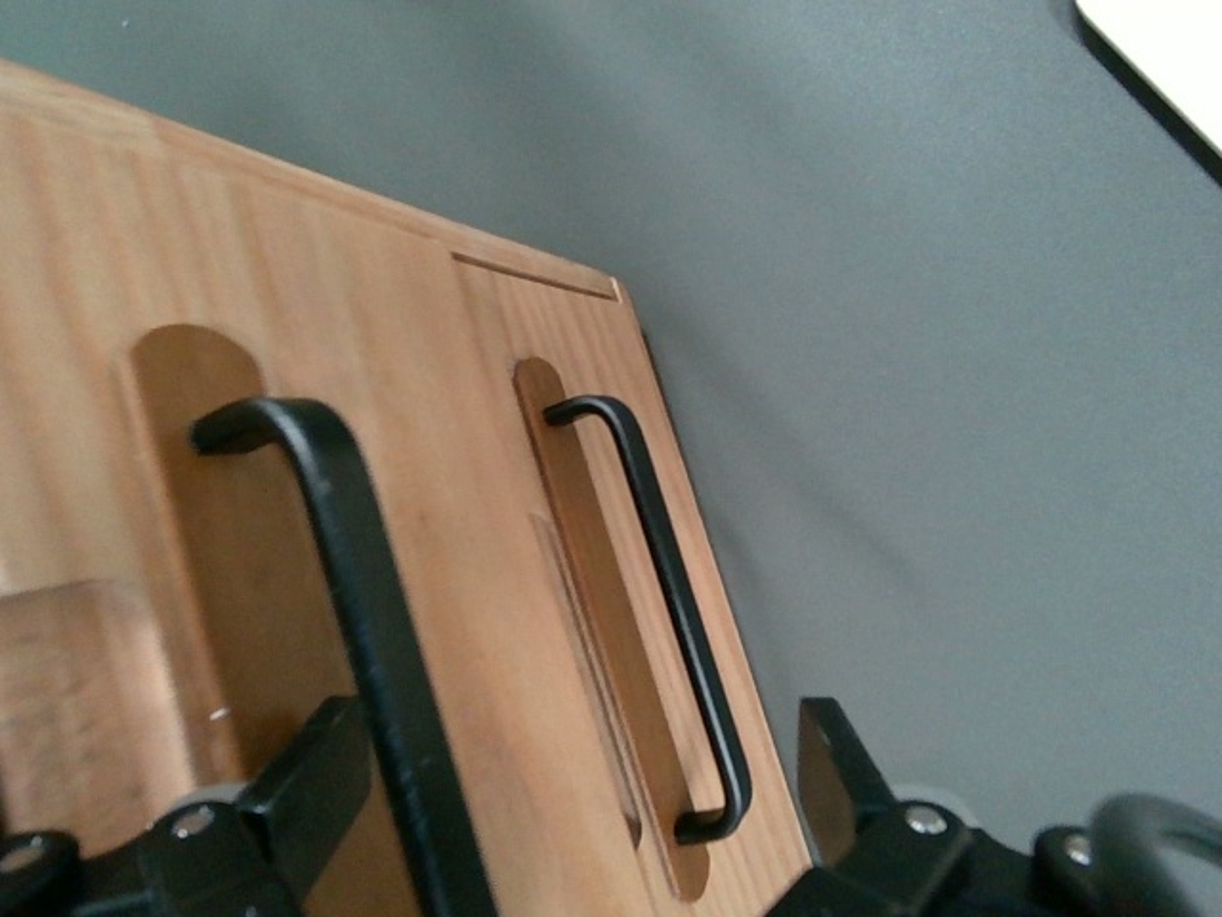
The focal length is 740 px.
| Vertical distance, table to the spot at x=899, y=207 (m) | 0.000 |
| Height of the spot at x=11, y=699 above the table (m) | 0.313 |
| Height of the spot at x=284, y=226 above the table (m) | 0.233 |
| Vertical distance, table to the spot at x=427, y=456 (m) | 0.206 |
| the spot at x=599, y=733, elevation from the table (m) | 0.166 |
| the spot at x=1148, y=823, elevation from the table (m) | 0.263 |
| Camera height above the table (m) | 0.371 |
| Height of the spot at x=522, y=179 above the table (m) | 0.000 |
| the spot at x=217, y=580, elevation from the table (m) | 0.279 |
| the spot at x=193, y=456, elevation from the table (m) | 0.276 |
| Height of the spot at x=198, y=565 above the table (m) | 0.282 |
